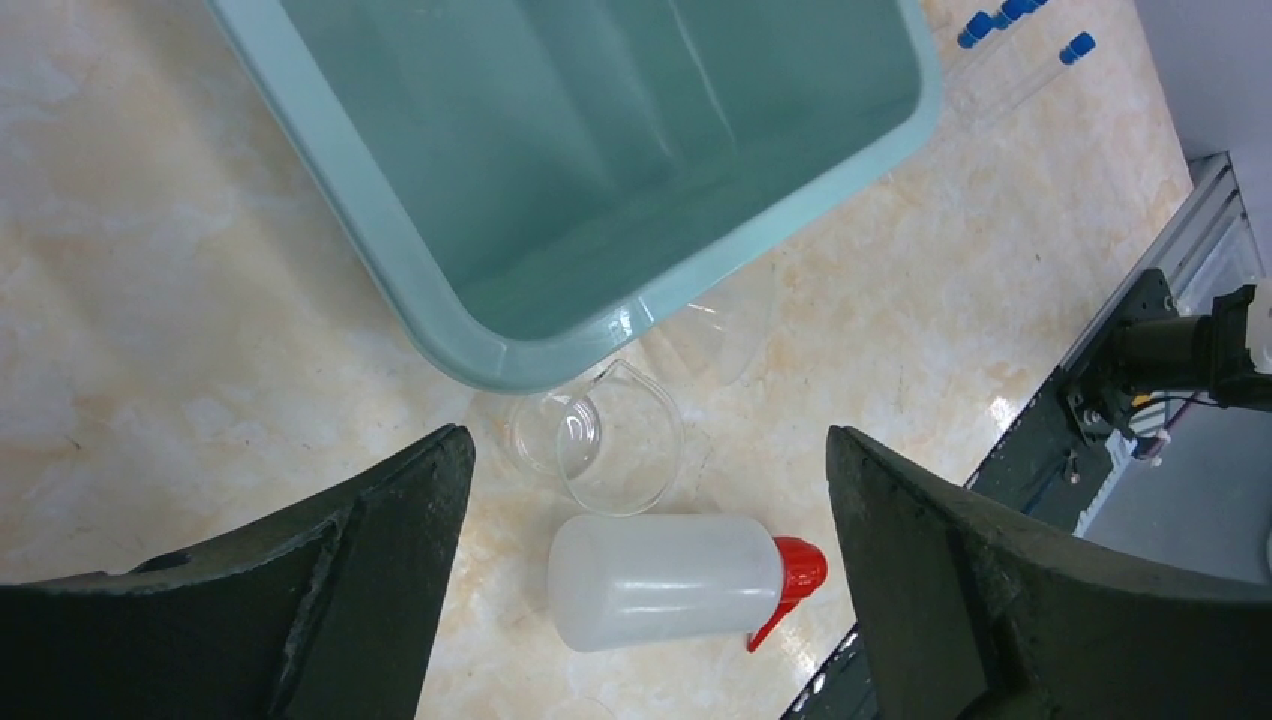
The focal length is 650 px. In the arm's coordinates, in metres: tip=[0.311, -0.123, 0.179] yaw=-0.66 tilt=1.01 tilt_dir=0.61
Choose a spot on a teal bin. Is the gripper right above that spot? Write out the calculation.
Teal bin: at (572, 150)
Going straight down, the gripper lands at: (491, 425)
Gap right in the picture ≈ 0.036 m
Gap up in the picture ≈ 0.136 m
Picture right, in the arm's axes = (cos(yaw), sin(yaw)) = (cos(-0.66), sin(-0.66)) = (0.790, -0.613)
Picture up, in the arm's axes = (-sin(yaw), cos(yaw)) = (0.613, 0.790)
Move = gap right × picture right + gap up × picture up = 0.036 × (0.790, -0.613) + 0.136 × (0.613, 0.790) = (0.112, 0.085) m
New position = tip + move = (0.311, -0.123) + (0.112, 0.085) = (0.423, -0.038) m
Distance to move = √(0.112² + 0.085²) = 0.141 m
Lined up (within 0.02 m)? 0.141 ≥ 0.02, so no
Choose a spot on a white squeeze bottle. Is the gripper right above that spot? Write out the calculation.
White squeeze bottle: at (656, 576)
Going straight down, the gripper lands at: (491, 425)
Gap right in the picture ≈ 0.065 m
Gap up in the picture ≈ -0.066 m
Picture right, in the arm's axes = (cos(yaw), sin(yaw)) = (cos(-0.66), sin(-0.66)) = (0.790, -0.613)
Picture up, in the arm's axes = (-sin(yaw), cos(yaw)) = (0.613, 0.790)
Move = gap right × picture right + gap up × picture up = 0.065 × (0.790, -0.613) + (-0.066) × (0.613, 0.790) = (0.011, -0.092) m
New position = tip + move = (0.311, -0.123) + (0.011, -0.092) = (0.322, -0.215) m
Distance to move = √(0.011² + (-0.092)²) = 0.093 m
Lined up (within 0.02 m)? 0.093 ≥ 0.02, so no
